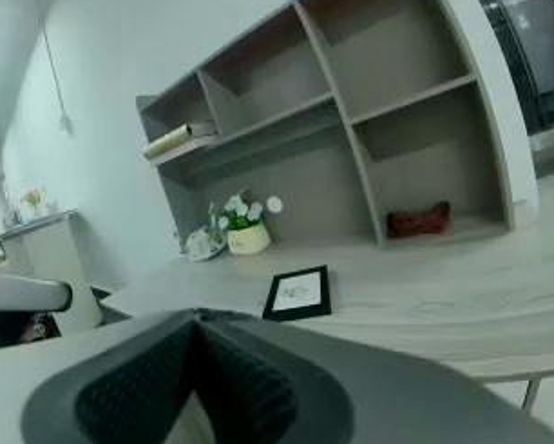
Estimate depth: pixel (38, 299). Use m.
0.159m
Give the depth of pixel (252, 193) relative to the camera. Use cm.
87.6cm
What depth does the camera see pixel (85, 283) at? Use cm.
150.8cm
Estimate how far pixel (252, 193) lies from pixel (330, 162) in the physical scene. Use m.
0.272m
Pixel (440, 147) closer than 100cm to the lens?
yes
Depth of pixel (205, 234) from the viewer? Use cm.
85.4cm
